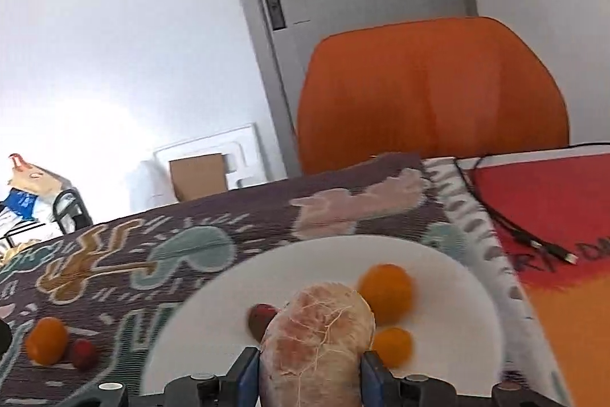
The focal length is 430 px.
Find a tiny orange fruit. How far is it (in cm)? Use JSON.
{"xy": [391, 344], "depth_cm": 23.4}
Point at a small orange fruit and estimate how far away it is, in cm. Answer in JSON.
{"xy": [388, 289], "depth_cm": 25.7}
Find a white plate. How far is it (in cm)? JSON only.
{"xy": [454, 326], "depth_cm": 23.1}
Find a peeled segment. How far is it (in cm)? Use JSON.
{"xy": [312, 349], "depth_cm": 11.7}
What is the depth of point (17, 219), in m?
1.651
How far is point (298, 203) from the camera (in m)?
0.449
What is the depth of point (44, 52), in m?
1.438
